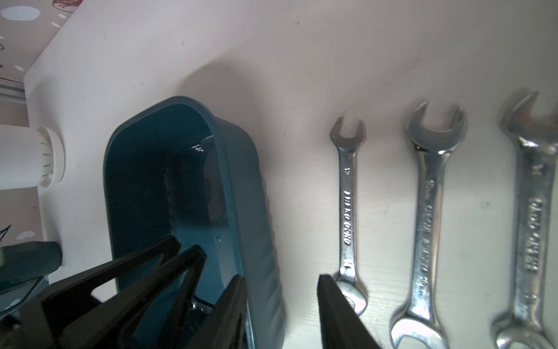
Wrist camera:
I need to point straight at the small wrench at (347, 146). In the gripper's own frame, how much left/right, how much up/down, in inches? 2.1 inches right and 1.4 inches up
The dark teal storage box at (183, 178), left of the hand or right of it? left
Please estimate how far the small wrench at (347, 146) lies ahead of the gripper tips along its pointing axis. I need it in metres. about 0.086 metres
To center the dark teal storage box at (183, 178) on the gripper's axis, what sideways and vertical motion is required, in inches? 4.6 inches left and 0.9 inches down
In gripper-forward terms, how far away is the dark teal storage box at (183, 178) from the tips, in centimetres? about 14.4 centimetres
